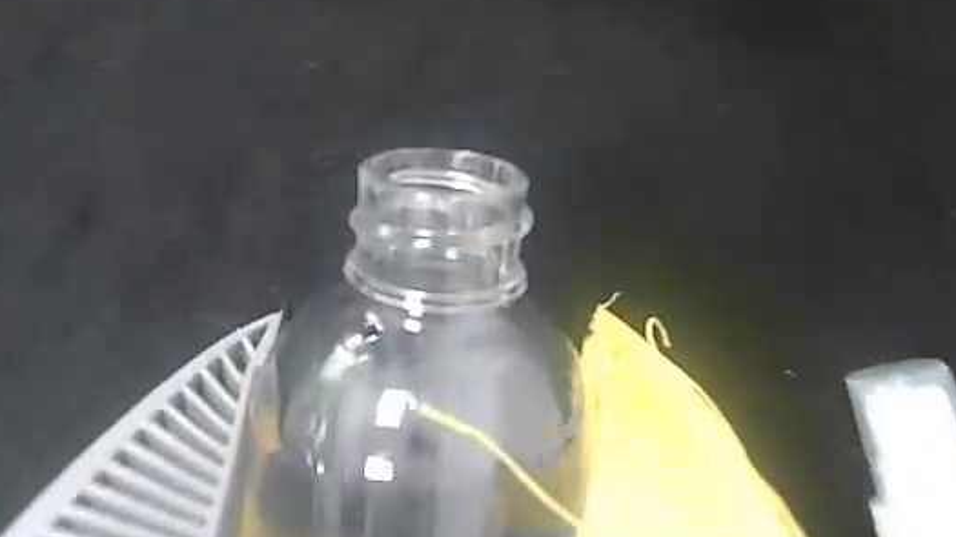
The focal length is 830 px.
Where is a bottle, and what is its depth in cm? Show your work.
Position in the image: (386, 530)
Edge pixels: (248, 407), (579, 416)
Size in the image = √((579 - 248)² + (416 - 407)²) = 331 px
Physical size ≈ 4.3 cm
Distance = focal length × physical size / size in the image = 830 × 4.3 / 331 = 10.8 cm
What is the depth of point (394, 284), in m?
0.11
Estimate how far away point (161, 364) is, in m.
0.17
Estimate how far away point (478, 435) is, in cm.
10.1
